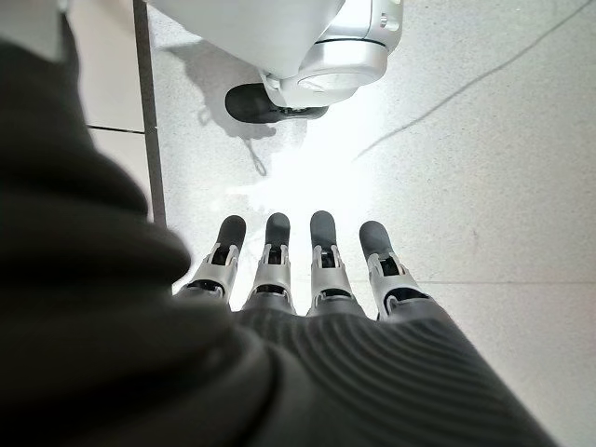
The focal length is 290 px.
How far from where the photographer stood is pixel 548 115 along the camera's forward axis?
569mm

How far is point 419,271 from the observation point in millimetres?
617

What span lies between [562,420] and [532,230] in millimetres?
467

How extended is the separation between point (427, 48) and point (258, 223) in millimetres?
442

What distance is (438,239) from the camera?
0.607m

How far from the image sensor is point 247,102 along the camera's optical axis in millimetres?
520

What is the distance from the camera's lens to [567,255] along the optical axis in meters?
0.621

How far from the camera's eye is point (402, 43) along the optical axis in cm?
53.9

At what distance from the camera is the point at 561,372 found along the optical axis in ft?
2.184

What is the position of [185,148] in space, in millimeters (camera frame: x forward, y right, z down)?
(557, -173, -108)

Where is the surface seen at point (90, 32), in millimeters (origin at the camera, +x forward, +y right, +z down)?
(344, -212, -196)

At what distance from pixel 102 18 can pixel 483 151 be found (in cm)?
65.0

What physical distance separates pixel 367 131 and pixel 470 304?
0.421 metres

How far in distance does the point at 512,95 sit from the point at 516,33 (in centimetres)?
10.4

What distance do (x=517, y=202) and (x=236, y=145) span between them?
56.2 cm

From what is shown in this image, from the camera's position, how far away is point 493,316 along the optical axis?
63.5 cm

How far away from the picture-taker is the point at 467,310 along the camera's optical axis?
0.631m

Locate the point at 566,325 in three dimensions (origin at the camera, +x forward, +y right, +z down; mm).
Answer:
(648, 616, 256)
